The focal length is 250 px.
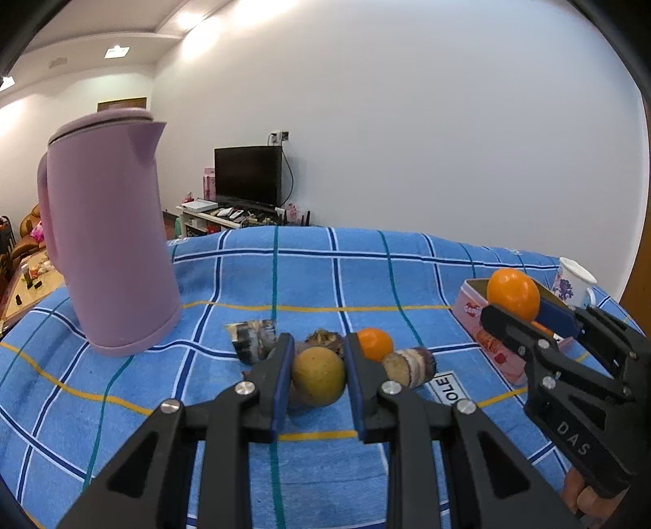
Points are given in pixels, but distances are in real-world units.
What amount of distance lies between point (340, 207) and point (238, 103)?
4.440 feet

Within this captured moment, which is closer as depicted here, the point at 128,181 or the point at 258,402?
the point at 258,402

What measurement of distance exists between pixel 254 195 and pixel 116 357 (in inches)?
68.90

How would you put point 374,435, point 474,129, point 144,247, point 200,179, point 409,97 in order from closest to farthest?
1. point 374,435
2. point 144,247
3. point 474,129
4. point 409,97
5. point 200,179

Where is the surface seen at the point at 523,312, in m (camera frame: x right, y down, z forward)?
(0.119, 0.020, 0.108)

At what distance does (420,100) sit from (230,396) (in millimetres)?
1489

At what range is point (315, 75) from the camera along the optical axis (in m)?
1.259

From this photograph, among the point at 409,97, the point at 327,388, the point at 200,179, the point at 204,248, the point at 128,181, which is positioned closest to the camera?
the point at 327,388

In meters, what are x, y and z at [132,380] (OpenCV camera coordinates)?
(-0.168, 0.092, 0.164)

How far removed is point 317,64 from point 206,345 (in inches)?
71.00

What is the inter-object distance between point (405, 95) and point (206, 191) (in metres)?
1.946

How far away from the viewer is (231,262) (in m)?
0.311

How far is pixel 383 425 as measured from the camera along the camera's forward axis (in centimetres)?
6.5

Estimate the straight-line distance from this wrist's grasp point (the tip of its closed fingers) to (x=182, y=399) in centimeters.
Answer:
12.0

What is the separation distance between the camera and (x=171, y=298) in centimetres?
24.0

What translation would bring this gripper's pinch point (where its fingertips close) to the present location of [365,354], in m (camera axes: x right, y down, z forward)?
(0.041, 0.031, 0.077)

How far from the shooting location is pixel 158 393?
15.5 cm

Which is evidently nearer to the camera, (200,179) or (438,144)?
(438,144)

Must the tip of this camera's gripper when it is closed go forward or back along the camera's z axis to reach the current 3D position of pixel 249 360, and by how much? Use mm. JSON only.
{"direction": "forward", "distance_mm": 64}

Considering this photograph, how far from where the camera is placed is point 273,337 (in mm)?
198

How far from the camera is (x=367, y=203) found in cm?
143.6

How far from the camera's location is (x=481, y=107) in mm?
836

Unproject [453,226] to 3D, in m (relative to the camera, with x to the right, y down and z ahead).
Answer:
(0.730, -0.280, 1.187)

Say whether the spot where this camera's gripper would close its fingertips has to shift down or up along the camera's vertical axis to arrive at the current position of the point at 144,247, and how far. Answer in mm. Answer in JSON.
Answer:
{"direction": "up", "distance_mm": 64}

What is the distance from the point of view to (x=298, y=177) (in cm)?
164.3

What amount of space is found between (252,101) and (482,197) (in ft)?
5.964

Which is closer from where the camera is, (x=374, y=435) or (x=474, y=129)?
(x=374, y=435)
